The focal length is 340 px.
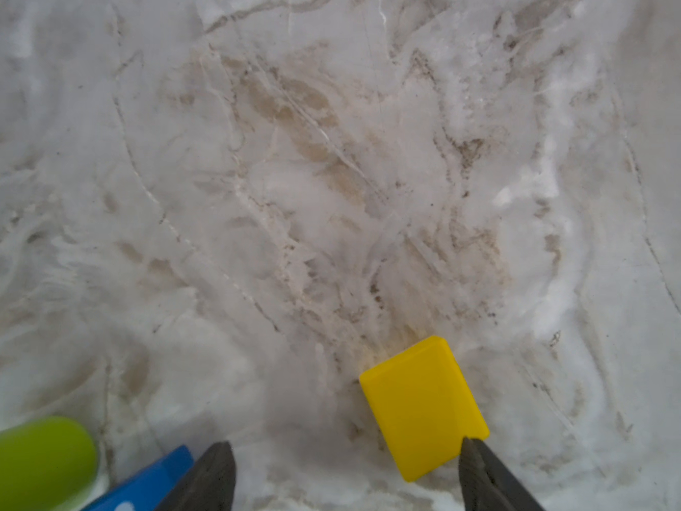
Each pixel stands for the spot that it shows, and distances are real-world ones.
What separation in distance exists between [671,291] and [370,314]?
0.364ft

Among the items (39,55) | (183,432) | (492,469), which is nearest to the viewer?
(492,469)

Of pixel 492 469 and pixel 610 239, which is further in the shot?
pixel 610 239

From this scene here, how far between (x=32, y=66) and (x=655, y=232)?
240 mm

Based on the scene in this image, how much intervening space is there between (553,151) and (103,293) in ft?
0.563

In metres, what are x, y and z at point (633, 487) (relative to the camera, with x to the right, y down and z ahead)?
(0.100, 0.074, 0.112)

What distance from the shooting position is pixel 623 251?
125 millimetres

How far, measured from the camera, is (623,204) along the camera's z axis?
0.128 metres

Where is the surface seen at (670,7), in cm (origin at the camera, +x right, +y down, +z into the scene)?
(13.5, -9.4, 14.1)

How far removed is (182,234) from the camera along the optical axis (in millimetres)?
125

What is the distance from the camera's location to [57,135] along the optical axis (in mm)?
131

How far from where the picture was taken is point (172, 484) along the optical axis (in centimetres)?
9.9

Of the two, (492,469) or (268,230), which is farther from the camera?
(268,230)

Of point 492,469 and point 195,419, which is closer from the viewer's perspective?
point 492,469

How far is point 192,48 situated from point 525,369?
0.166 metres

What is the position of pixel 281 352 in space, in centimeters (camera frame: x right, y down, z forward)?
(-2.0, 3.2, 11.9)

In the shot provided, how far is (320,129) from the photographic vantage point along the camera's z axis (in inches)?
5.19

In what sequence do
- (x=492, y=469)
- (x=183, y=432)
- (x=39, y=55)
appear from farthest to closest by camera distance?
(x=39, y=55), (x=183, y=432), (x=492, y=469)

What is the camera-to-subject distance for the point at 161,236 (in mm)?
125

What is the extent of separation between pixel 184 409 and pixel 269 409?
0.028 meters

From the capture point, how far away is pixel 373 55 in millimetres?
137

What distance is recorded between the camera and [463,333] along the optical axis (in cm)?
12.0

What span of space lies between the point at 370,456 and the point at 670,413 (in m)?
0.107
